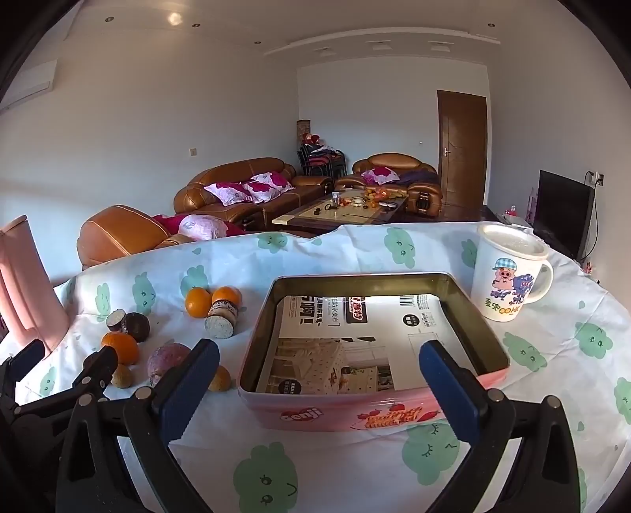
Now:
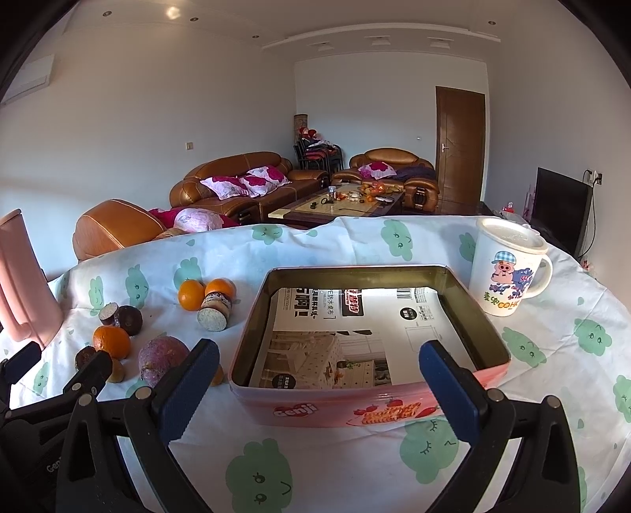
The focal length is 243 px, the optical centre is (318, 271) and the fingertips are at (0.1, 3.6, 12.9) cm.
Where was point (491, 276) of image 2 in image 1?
[492, 283]
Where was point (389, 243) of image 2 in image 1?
[392, 251]
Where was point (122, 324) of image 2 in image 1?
[129, 331]
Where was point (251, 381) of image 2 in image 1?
[258, 386]
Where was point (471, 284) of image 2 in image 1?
[472, 290]
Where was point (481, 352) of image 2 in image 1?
[482, 357]
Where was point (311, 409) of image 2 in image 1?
[316, 413]
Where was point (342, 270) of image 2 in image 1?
[346, 279]
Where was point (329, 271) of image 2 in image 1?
[333, 279]
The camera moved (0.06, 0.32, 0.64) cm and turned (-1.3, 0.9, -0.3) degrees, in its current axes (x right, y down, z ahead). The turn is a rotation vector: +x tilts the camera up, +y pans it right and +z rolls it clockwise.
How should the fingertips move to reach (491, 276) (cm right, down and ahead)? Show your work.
Same point in image 1: (492, 283)
Lens distortion: too large to triangulate
Depth by eye: about 22.1 cm
Right of the camera: about 19.3 cm
Down from the camera: about 0.6 cm
Offset = (right, down, depth) - fingertips = (19.3, 0.6, 22.1) - (0.1, 3.6, 12.9) = (19.2, -3.0, 9.2) cm
Is that point where the fingertips would close? no
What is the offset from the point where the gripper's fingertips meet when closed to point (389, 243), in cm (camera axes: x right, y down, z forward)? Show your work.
Same point in image 1: (392, 251)
Lens distortion: small
Without the rotation = (392, 251) rotated by (1.3, -0.9, 0.3) degrees = (388, 246)
Parallax in y = 246 - 243 = 3 px, too small to triangulate
Depth by eye: about 31.2 cm
Right of the camera: about 9.5 cm
Down from the camera: about -3.7 cm
Offset = (right, down, depth) - fingertips = (9.5, -3.7, 31.2) - (0.1, 3.6, 12.9) = (9.4, -7.3, 18.3) cm
Is that point where the fingertips would close? no
